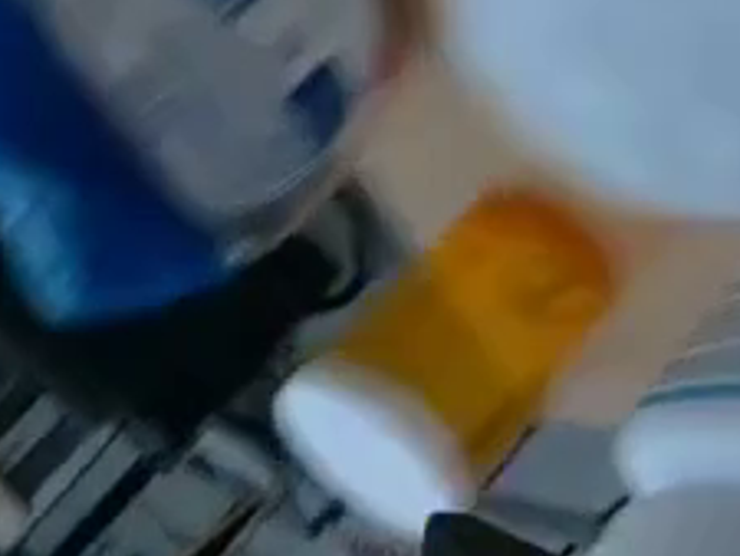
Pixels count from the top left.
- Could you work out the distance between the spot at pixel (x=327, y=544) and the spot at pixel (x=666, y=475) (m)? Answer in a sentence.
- The segment joining the spot at pixel (x=327, y=544) and the spot at pixel (x=666, y=475) has a length of 3.389 m.
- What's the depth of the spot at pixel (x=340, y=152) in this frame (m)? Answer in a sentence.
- Looking through the camera, the spot at pixel (x=340, y=152) is about 0.207 m away.
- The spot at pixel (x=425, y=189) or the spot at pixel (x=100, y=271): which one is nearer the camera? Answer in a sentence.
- Weighing the spot at pixel (x=425, y=189) against the spot at pixel (x=100, y=271) for camera distance, the nearer is the spot at pixel (x=100, y=271).
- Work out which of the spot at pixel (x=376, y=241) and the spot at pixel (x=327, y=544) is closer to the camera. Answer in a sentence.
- Of the spot at pixel (x=376, y=241) and the spot at pixel (x=327, y=544), the one in front from the camera's view is the spot at pixel (x=376, y=241).
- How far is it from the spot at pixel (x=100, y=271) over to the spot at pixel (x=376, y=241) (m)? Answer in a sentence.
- From the spot at pixel (x=100, y=271) to the spot at pixel (x=376, y=241) it is 1.958 m.
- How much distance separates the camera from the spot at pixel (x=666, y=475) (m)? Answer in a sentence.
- The camera is separated from the spot at pixel (x=666, y=475) by 0.161 m.
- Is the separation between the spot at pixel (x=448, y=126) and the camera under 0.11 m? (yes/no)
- no
